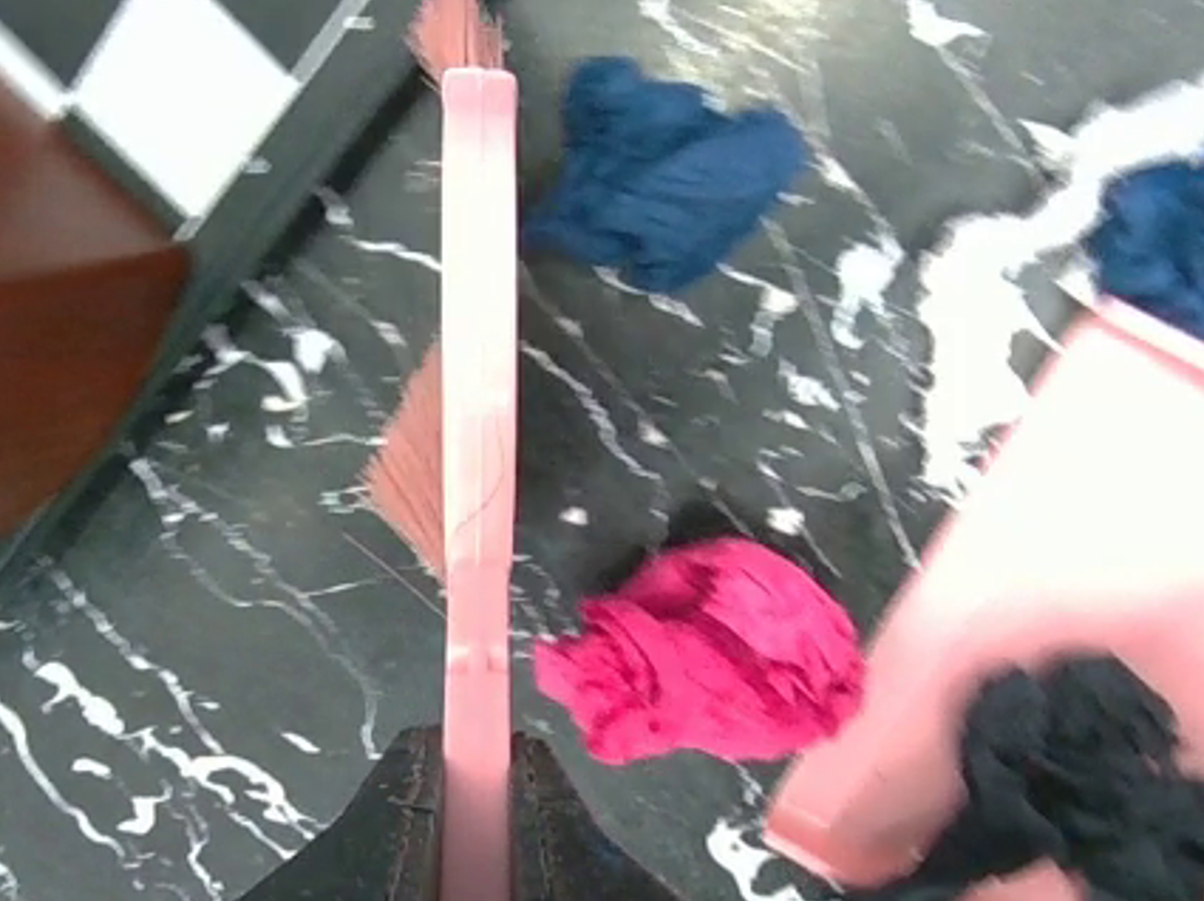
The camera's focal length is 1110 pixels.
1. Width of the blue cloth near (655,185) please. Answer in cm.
about 4.2 centimeters
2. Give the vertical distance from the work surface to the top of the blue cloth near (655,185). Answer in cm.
about 1.9 centimeters
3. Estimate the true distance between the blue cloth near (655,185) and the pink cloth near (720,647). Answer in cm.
about 9.7 centimeters
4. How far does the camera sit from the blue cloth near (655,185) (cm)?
about 21.7 centimeters
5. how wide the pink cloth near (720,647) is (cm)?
about 4.6 centimeters
